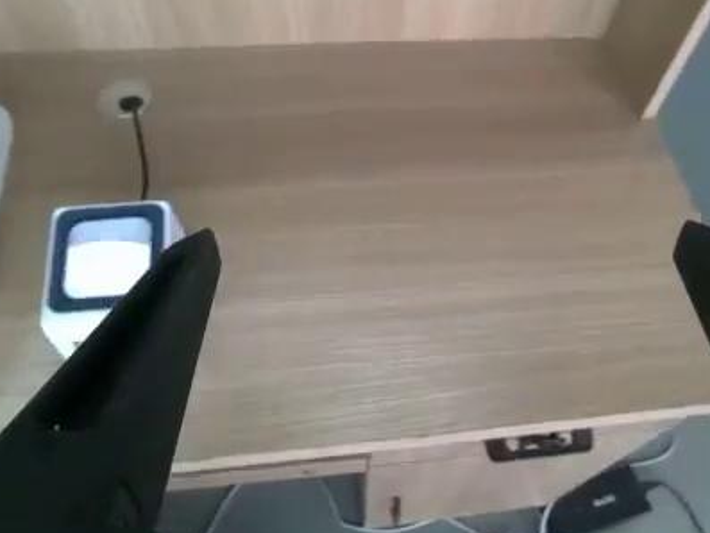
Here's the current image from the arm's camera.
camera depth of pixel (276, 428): 46.5 cm.
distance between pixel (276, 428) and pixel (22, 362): 21.1 cm.
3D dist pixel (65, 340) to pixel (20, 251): 13.0 cm.
